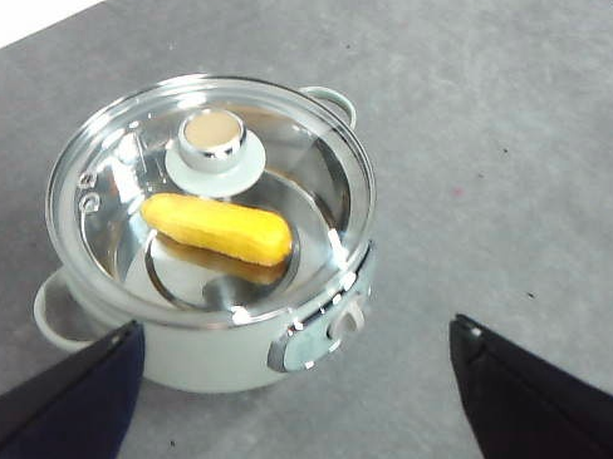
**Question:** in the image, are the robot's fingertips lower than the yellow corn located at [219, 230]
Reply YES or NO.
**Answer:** YES.

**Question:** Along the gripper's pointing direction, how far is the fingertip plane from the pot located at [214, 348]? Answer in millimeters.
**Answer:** I'd say 211 mm.

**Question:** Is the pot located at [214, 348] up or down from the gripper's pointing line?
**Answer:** Move the gripper down.

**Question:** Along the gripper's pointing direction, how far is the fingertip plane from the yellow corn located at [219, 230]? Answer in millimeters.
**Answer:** I'd say 327 mm.

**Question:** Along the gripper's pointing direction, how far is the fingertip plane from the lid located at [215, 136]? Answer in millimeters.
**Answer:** I'd say 262 mm.

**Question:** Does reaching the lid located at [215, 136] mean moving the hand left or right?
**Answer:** The answer is left.

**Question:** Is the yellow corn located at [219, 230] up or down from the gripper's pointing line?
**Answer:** It's down in the gripper's frame.

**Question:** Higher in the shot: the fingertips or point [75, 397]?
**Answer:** The fingertips are higher in the shot.

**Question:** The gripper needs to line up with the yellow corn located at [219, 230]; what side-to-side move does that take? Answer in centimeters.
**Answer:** 6.5 cm to the left, approximately.

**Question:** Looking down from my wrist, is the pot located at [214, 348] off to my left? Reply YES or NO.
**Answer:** YES

